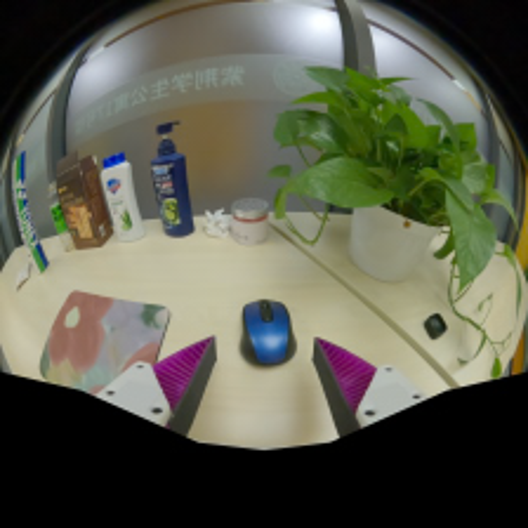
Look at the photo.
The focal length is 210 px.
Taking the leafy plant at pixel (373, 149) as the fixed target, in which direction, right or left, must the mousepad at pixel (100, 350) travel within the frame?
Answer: right
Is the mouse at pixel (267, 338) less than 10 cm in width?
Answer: yes
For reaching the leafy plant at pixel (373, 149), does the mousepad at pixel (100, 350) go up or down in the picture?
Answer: up
